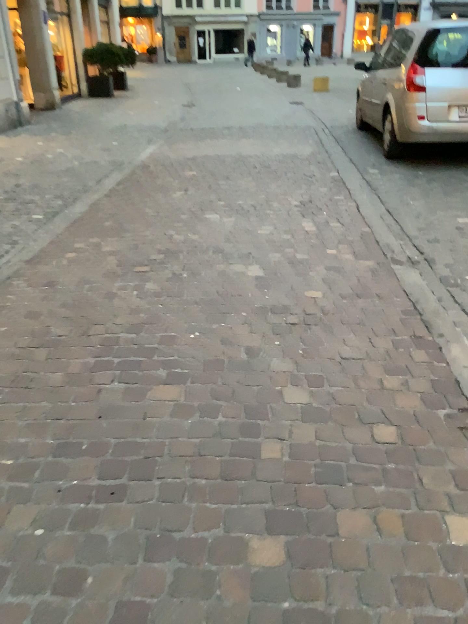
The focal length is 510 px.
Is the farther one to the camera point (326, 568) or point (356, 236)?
point (356, 236)

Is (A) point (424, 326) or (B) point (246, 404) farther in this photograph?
(A) point (424, 326)

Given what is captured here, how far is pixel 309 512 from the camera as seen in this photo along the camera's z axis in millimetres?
1601

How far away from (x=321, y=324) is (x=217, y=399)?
33.2 inches

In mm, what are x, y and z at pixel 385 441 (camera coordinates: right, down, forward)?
(561, 502, 1899)

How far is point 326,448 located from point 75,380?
44.9 inches

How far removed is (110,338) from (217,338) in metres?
0.55

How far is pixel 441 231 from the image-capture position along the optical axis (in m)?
4.14

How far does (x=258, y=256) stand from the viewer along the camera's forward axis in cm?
360

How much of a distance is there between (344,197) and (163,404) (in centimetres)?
348

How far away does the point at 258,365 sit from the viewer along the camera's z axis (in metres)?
2.36

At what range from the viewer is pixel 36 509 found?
1639 mm

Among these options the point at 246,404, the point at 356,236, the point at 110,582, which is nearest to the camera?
the point at 110,582

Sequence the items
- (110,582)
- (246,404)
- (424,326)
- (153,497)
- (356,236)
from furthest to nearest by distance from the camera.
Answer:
(356,236) → (424,326) → (246,404) → (153,497) → (110,582)

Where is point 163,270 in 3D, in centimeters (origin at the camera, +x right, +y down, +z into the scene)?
(-46, -23, 342)

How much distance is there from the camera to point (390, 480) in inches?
68.0

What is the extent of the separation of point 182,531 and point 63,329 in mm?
1533

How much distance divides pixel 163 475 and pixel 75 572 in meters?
0.42

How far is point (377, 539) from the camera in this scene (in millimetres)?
1514

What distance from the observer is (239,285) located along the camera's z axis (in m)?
3.17

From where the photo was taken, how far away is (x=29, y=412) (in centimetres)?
210

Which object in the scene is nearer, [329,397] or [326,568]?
[326,568]

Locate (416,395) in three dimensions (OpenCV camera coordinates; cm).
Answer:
(77, 38, 216)
